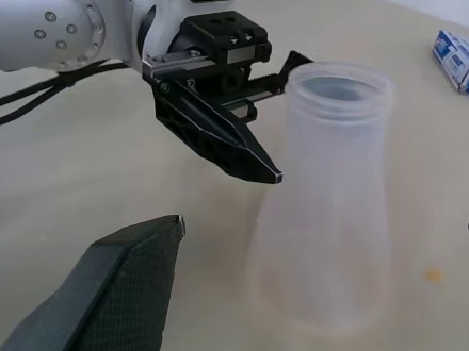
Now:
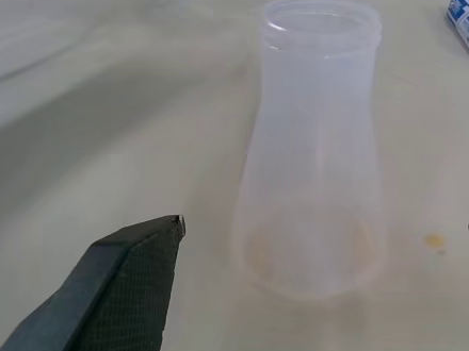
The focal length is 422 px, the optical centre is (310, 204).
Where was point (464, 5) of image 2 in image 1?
[449, 45]
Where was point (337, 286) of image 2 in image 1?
[346, 318]
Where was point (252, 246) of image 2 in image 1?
[264, 279]
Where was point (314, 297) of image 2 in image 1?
[326, 328]
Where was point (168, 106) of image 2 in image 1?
[175, 141]
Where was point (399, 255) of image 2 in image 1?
[401, 287]
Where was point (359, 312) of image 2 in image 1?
[368, 342]
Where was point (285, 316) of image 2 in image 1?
[299, 347]
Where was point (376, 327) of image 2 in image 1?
out of view
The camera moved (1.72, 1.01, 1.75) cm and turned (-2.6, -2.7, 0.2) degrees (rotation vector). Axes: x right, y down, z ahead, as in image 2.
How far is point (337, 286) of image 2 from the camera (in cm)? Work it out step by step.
Same point in image 1: (346, 318)
Lens distortion: small
With the camera's turn undone = (346, 318) rotated by (2.6, 2.7, -0.2) degrees = (366, 298)
Disparity in x = 366 - 337 = 29 px
Pixels from centre = 366 - 310 = 56 px
Depth = (focal length * move right - pixels from centre * move ahead) / disparity = (422 * 1.72 - 56 * 1.75) / 29 = (725.84 - 98) / 29 = 627.84 / 29 = 21.6 cm
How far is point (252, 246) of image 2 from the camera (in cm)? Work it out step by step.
Same point in image 1: (264, 279)
Lens distortion: small
With the camera's turn undone = (264, 279) rotated by (2.6, 2.7, -0.2) degrees = (285, 259)
Disparity in x = 285 - 252 = 33 px
Pixels from centre = 285 - 310 = -25 px
Depth = (focal length * move right - pixels from centre * move ahead) / disparity = (422 * 1.72 - (-25) * 1.75) / 33 = (725.84 - (-43.75)) / 33 = 769.59 / 33 = 23.3 cm
